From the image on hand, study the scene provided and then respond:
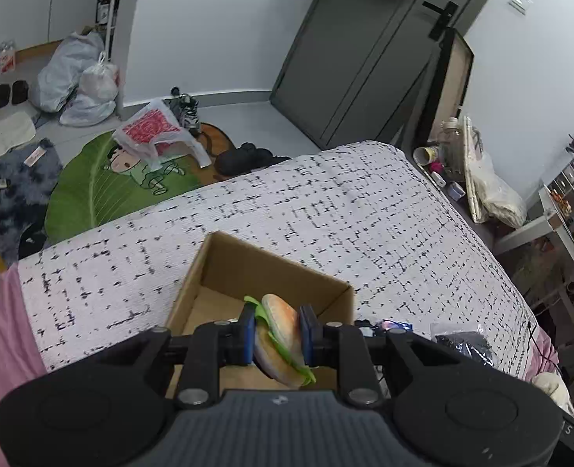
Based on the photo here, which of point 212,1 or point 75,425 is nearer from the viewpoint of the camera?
point 75,425

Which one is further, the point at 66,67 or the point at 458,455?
the point at 66,67

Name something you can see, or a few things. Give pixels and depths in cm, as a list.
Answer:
- toy burger [280,343]: 12.4 cm

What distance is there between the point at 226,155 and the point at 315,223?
2.484 feet

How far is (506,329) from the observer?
0.467m

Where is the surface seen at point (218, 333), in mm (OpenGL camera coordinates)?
(-24, -34, -94)

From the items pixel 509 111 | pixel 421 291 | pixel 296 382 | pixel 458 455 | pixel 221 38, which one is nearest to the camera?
pixel 458 455

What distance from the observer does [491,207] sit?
2.488 feet

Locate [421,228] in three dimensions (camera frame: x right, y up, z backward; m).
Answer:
(0.281, 0.012, -0.561)

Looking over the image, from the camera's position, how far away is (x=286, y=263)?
27.5cm

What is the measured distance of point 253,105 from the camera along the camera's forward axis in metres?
1.555

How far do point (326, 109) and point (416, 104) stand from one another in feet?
2.429

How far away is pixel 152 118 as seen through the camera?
977 millimetres

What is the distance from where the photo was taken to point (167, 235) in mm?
336

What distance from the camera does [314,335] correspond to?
0.107 metres

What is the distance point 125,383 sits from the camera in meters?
0.057

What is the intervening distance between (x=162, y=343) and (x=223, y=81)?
1.516m

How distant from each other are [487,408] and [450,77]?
1002 millimetres
